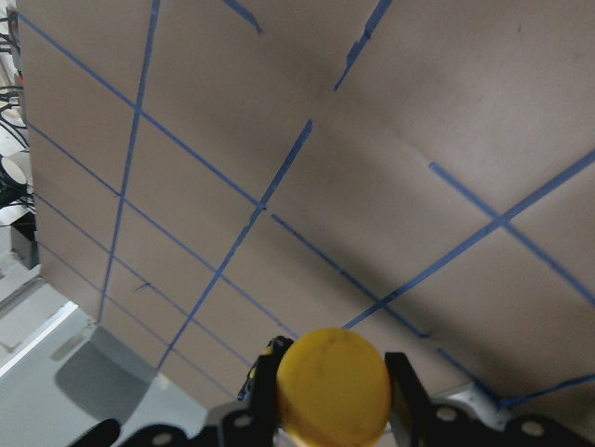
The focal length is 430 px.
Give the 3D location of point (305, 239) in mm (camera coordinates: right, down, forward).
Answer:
(10, 22, 659)

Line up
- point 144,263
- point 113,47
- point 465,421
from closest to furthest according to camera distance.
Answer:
point 465,421 < point 113,47 < point 144,263

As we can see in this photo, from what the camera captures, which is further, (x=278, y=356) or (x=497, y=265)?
(x=497, y=265)

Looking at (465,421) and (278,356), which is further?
(278,356)

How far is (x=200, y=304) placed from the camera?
0.952 metres

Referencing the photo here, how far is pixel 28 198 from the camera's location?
1157mm

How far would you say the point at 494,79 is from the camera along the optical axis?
398 mm

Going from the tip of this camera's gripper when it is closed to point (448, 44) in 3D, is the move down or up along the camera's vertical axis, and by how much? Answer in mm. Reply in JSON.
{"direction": "up", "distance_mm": 224}

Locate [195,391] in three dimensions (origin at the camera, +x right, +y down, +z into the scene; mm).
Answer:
(-321, 517, 1342)

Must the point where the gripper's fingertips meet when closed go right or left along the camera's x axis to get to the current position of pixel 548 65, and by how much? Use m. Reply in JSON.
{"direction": "right", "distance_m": 0.203}

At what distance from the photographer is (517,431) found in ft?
0.340

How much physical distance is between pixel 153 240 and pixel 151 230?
3.1cm

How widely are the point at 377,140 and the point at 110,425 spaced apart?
380 millimetres

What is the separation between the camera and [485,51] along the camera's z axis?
38.6 cm

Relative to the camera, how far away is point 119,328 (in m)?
1.277

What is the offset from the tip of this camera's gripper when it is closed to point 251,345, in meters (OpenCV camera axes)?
(-0.118, 0.213, 0.807)

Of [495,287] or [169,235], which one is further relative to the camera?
[169,235]

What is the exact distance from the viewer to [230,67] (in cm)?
52.4

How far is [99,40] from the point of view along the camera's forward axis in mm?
590

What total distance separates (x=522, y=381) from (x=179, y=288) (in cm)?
67.7

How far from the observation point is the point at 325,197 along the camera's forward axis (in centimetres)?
58.6

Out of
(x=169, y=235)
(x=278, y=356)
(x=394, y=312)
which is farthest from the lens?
(x=169, y=235)

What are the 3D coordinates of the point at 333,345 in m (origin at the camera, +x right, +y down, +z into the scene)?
(0.011, 0.040, 0.143)

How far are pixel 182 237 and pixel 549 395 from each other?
653mm

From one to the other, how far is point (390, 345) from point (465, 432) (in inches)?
25.57

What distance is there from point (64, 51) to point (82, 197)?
1.112ft

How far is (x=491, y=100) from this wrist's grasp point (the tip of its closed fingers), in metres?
0.350
